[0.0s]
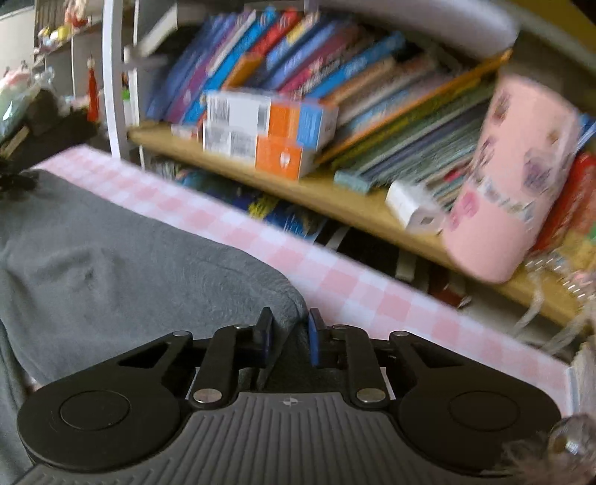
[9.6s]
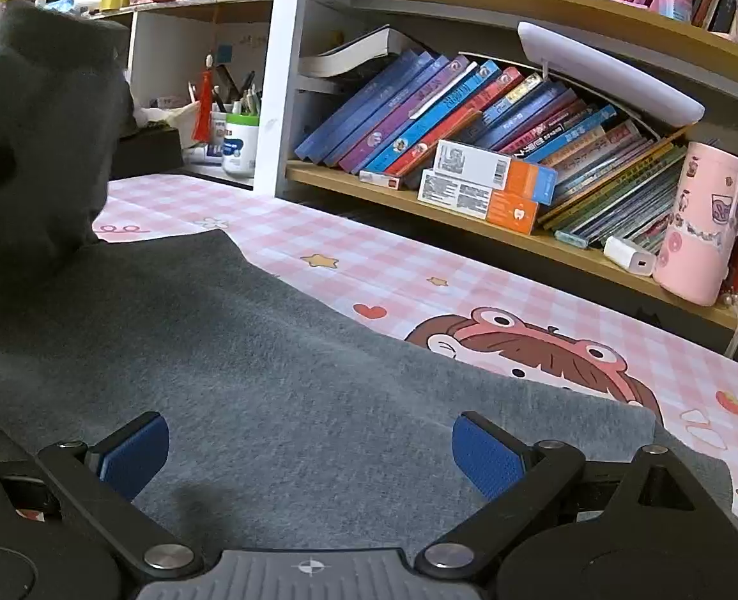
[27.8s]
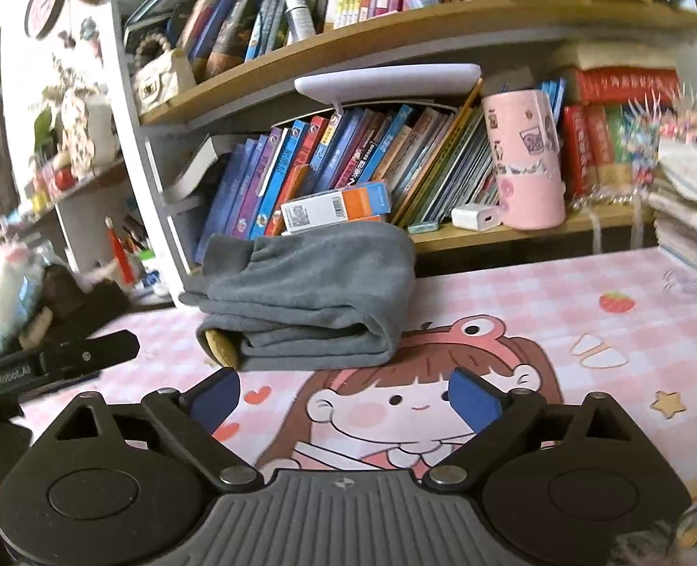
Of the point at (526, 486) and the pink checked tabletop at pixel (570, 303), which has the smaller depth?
point at (526, 486)
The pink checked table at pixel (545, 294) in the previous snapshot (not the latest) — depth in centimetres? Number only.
45.0
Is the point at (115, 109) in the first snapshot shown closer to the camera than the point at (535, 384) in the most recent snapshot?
no
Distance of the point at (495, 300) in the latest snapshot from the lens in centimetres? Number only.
31.9
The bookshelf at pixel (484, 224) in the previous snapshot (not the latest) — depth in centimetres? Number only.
51.6
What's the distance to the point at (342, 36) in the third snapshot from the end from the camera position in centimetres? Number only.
21.8
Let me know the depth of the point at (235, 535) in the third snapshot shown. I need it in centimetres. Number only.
4.1
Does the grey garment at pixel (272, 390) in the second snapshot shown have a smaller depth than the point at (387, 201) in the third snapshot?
yes
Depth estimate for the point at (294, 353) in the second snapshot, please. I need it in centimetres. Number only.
21.8
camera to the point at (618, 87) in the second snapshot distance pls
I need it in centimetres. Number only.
41.3
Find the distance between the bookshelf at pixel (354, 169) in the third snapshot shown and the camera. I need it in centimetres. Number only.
46.8
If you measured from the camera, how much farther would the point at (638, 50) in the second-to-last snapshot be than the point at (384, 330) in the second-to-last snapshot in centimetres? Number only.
13.4
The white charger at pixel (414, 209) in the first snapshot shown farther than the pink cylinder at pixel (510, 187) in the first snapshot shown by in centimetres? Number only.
7.2
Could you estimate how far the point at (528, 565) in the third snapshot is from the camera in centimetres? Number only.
3.3
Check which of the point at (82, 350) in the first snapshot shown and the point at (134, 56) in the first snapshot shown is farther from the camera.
point at (134, 56) in the first snapshot shown
